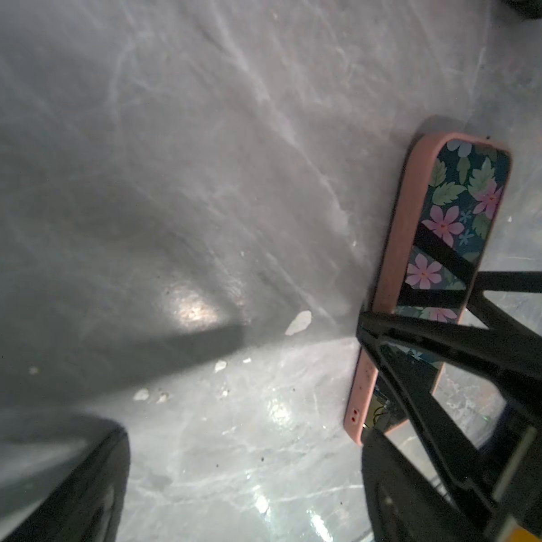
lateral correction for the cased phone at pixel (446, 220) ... right
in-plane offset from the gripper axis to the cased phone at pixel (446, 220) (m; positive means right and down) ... [0.09, -0.05]
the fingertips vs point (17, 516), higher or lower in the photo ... higher
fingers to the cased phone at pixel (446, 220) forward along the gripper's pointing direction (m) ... 0.07
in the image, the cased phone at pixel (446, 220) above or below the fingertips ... above
